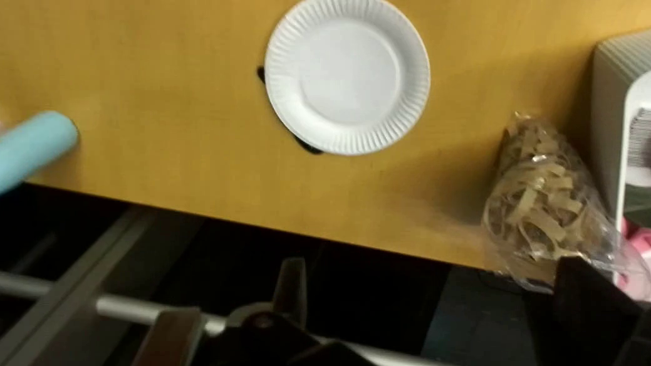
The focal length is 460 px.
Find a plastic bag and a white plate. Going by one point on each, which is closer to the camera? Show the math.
Plastic bag: at (546, 223), depth: about 53.6 cm
White plate: at (346, 64), depth: about 62.1 cm
Comparison: 53.6 < 62.1
Closer to the camera: plastic bag
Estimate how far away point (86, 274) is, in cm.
80.2
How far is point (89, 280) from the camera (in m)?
0.79
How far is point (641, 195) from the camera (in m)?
0.60
